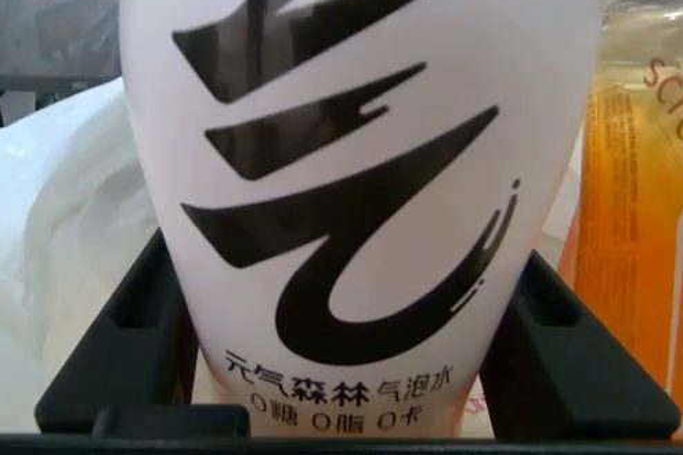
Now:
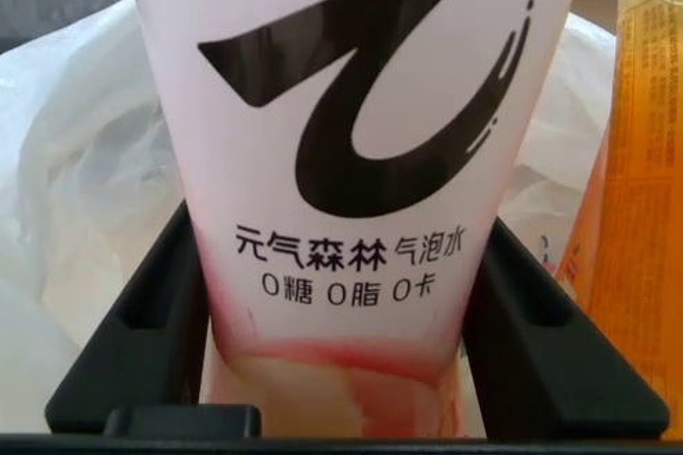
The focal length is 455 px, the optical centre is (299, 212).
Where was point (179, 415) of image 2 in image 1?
on the gripper
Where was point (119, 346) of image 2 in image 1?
on the gripper
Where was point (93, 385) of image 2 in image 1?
on the gripper
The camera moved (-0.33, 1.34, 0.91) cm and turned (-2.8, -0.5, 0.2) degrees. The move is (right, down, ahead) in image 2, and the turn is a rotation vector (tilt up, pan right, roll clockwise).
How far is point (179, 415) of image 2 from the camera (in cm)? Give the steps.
Same point in image 1: it moves with the camera, so can't triangulate
Estimated depth ≈ 6.1 cm
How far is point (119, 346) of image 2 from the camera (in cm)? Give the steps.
Same point in image 1: it moves with the camera, so can't triangulate
Estimated depth ≈ 7.4 cm
